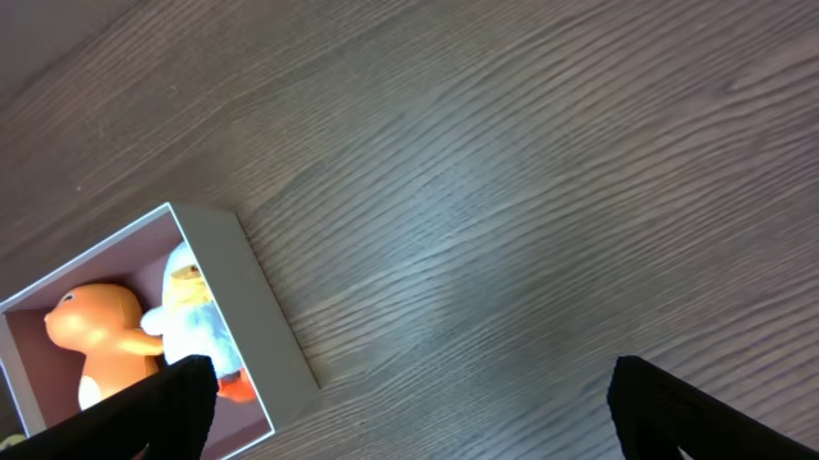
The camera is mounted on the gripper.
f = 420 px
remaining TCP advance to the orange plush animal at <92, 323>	21.8 cm
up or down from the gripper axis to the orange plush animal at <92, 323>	down
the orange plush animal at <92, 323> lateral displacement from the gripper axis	left by 27.5 cm
